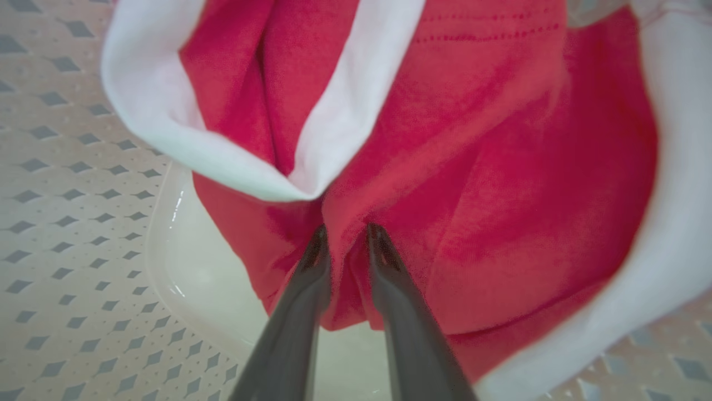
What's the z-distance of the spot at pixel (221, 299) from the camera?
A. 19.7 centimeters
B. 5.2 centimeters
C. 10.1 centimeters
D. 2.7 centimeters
A
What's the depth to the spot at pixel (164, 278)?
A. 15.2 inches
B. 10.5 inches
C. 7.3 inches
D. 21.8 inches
C
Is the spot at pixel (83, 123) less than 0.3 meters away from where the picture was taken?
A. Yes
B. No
A
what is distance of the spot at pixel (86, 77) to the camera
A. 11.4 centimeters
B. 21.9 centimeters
A
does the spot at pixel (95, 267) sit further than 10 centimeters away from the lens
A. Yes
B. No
A
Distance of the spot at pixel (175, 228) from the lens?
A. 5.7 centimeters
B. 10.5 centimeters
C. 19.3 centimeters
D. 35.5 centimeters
C
